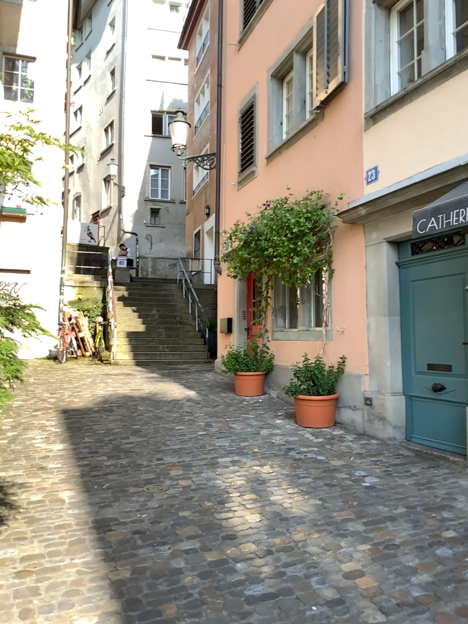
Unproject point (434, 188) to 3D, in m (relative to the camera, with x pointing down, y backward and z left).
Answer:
(-1.08, -4.57, -1.75)

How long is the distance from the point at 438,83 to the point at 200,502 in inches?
160

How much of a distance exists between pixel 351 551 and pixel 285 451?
189 centimetres

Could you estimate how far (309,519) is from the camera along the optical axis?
329 centimetres

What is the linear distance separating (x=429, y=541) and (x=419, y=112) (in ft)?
12.2

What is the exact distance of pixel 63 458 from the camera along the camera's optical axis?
4.51 meters

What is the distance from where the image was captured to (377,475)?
4.10 meters

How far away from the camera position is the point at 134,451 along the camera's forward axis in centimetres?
473

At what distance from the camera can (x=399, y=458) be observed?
15.0ft

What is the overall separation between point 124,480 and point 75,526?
82cm

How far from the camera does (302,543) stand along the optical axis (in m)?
2.96

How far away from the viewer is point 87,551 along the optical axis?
287 cm

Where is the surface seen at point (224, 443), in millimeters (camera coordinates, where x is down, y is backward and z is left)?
(1282, -4977, 103)

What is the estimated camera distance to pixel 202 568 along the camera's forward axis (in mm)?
2697

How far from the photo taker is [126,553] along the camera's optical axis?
285 centimetres

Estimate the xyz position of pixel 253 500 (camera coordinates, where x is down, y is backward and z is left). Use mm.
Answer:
(1319, -3604, -129)
